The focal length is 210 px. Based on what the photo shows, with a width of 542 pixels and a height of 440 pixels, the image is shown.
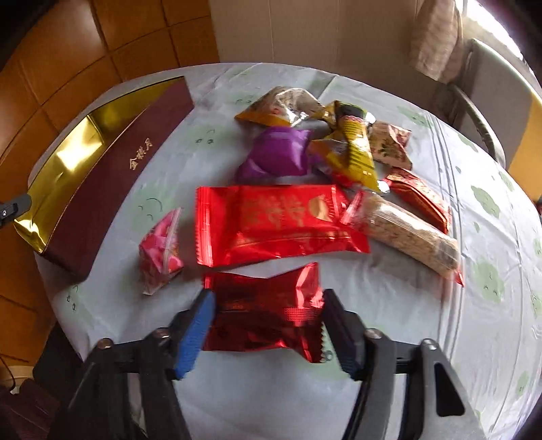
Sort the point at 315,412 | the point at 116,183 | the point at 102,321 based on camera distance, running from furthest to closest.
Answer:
the point at 116,183
the point at 102,321
the point at 315,412

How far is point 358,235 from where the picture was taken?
0.131 m

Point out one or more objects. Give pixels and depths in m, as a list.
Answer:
- small red foil packet (268, 311): 0.100 m
- pale patterned cloth (418, 313): 0.111 m

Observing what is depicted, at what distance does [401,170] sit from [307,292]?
15.2 centimetres

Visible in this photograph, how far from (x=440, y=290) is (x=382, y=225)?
7.9 cm

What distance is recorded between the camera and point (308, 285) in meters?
0.105

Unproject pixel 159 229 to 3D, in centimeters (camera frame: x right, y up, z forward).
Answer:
(-6.8, 0.5, 12.0)

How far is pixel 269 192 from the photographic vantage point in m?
0.140

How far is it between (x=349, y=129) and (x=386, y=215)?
0.261 feet

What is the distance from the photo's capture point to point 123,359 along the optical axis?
0.190ft

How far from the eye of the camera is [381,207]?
0.399 feet

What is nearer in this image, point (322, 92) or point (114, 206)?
point (114, 206)

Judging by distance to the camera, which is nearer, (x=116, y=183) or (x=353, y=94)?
(x=116, y=183)

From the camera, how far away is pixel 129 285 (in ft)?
0.436

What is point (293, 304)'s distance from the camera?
0.098 meters

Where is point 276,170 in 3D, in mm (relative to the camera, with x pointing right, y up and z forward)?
(8, 47, 142)

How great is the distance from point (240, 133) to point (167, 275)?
0.160 meters

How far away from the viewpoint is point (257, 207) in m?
0.134
